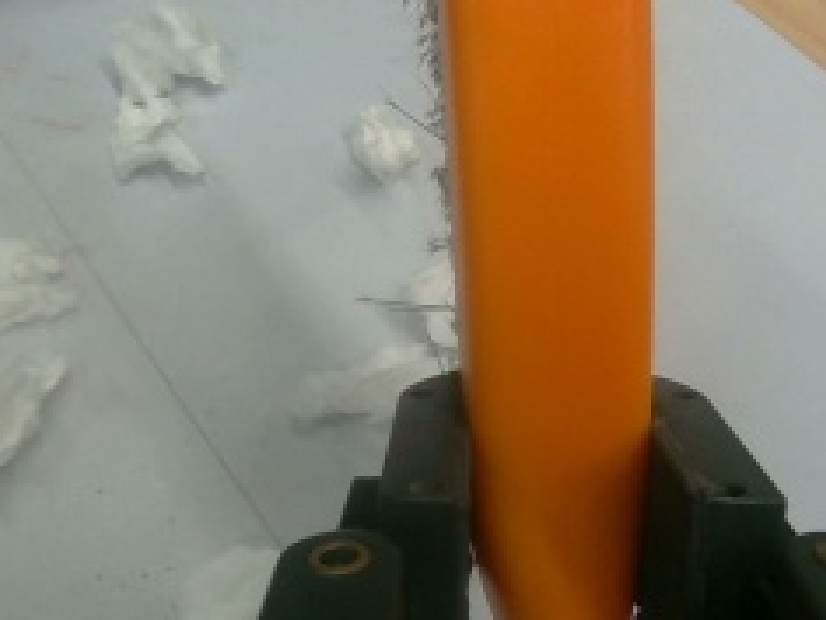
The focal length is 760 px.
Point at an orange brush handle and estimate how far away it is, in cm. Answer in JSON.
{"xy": [544, 33], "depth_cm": 7.8}
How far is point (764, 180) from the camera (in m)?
0.30
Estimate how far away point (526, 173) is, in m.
0.08
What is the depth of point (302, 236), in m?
0.27
